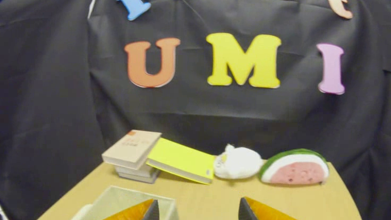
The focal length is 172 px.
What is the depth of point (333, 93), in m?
0.632
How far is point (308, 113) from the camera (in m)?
0.710
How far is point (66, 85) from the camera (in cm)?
73.2
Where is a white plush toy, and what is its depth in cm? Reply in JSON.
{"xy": [237, 161], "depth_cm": 60.5}
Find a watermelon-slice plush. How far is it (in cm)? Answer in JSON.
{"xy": [295, 168], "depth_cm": 55.5}
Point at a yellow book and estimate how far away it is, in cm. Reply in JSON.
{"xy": [181, 160], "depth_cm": 62.9}
